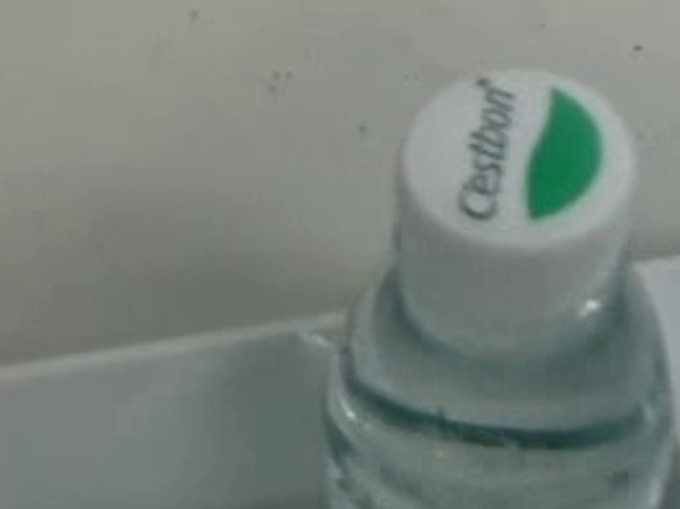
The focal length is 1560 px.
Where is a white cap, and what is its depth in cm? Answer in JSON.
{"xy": [520, 156], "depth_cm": 21.3}
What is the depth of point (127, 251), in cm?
45.1
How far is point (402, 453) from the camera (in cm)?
25.9
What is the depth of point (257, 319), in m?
0.437
